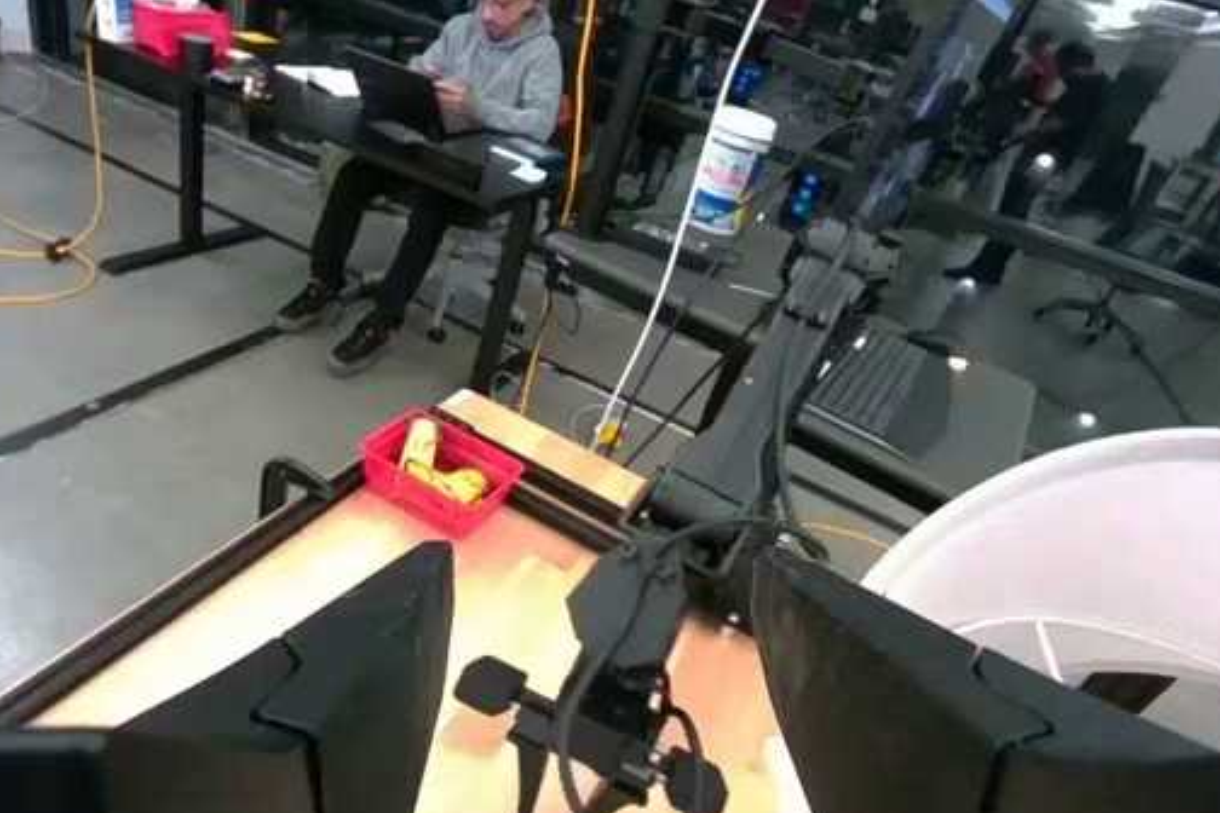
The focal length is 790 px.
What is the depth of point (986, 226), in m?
3.289
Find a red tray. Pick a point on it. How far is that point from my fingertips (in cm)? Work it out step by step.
Where the fingertips would meet: at (600, 578), depth ≈ 11.0 cm
Red tray: at (463, 453), depth ≈ 90.3 cm
Forward = object depth - fingertip depth = 90.3 - 11.0 = 79.3 cm
Right of the fingertips ≈ -8.4 cm
Down from the fingertips ≈ -0.5 cm
Distance = √(forward² + right² + down²) = √(79.3² + (-8.4)² + (-0.5)²) = 79.7 cm
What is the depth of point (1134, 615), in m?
0.299
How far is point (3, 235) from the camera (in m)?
2.859
